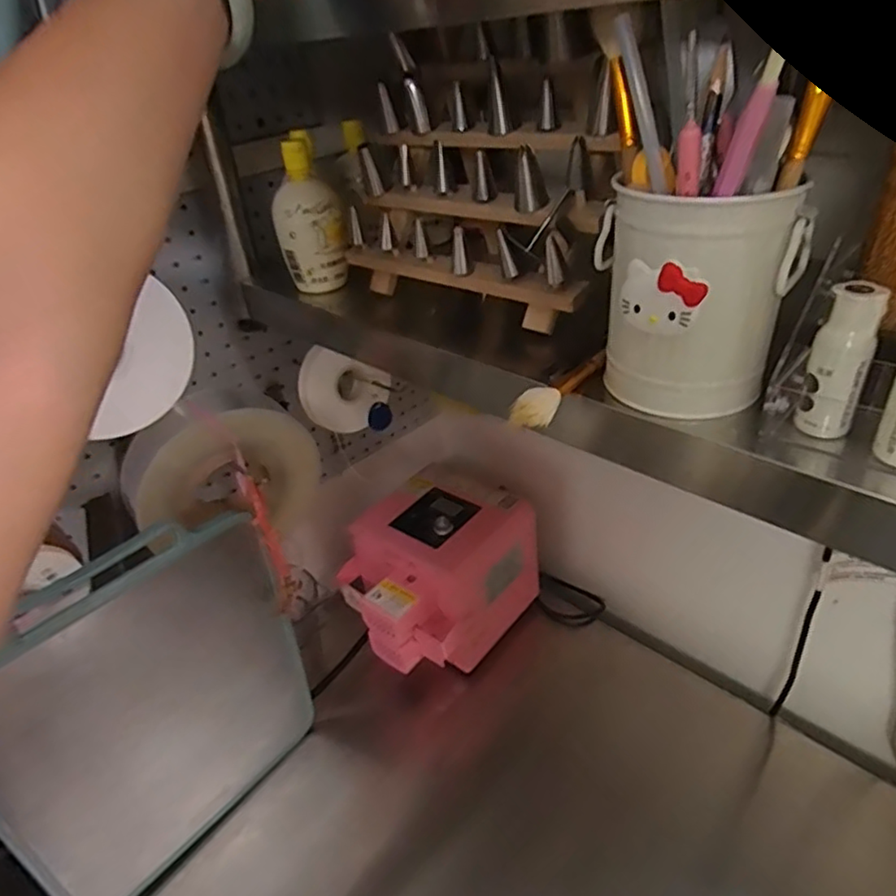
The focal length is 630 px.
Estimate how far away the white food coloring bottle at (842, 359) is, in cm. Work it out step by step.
Edge pixels: (866, 280), (814, 438)
Actual size ~ 7.9 cm
Size in the image = sqrt((866 - 814)**2 + (438 - 280)**2) = 166 px
Distance from the camera = focal length * actual size / size in the image = 630 * 7.9 / 166 = 30.0 cm
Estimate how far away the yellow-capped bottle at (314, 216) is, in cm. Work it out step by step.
Edge pixels: (292, 138), (323, 295)
Actual size ~ 13.9 cm
Size in the image = sqrt((323 - 292)**2 + (295 - 138)**2) = 160 px
Distance from the camera = focal length * actual size / size in the image = 630 * 13.9 / 160 = 54.7 cm
